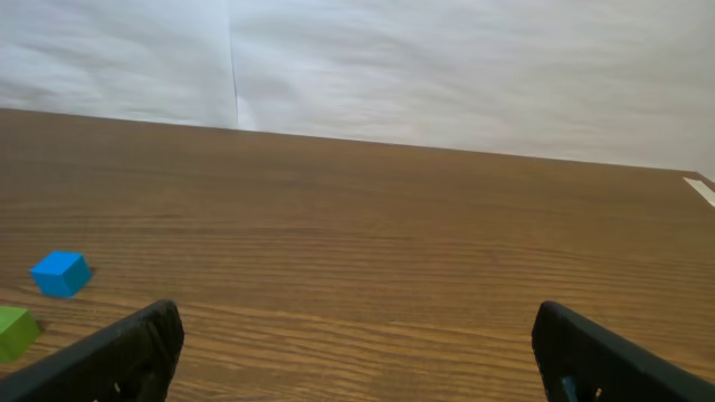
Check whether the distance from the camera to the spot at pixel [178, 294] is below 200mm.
Nope.

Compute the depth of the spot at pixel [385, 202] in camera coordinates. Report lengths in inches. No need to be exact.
19in.

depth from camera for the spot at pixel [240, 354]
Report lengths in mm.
276mm.

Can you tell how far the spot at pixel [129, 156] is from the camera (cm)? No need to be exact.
52cm.

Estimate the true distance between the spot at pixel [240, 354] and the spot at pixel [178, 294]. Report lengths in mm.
90mm.

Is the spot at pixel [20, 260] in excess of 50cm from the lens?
Nope.

